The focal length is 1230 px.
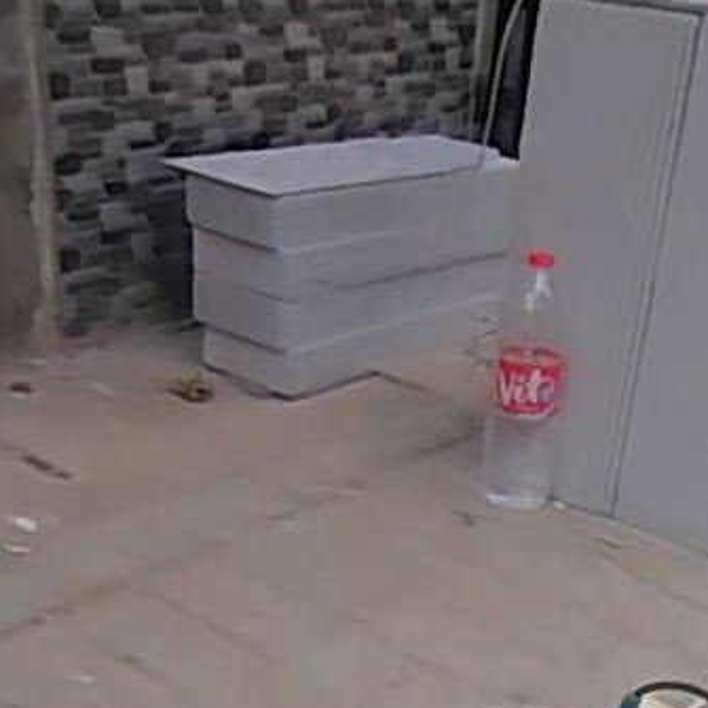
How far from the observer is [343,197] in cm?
204.8

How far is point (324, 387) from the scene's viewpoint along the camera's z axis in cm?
208.5

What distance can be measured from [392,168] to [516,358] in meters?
0.928

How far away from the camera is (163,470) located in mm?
1723

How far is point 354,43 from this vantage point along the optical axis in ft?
8.510

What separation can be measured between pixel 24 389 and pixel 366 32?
104.2 centimetres

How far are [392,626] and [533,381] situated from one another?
1.319 ft

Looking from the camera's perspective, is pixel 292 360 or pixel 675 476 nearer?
pixel 675 476

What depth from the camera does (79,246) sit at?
7.200ft

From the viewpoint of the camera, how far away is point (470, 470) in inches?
67.39

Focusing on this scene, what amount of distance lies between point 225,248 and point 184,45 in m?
0.449

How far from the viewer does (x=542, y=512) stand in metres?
1.578

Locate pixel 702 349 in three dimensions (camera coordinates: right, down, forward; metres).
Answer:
(0.420, -0.004, 1.483)

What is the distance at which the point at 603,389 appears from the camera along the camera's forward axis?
1566 mm

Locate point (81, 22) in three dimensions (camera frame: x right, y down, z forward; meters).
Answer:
(-0.460, -0.552, 2.244)

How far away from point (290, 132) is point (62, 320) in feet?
1.886

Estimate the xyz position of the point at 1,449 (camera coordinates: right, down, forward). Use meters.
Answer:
(-0.517, 0.143, 1.835)

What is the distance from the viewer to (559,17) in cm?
161.9

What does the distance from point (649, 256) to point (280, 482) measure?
55.3cm
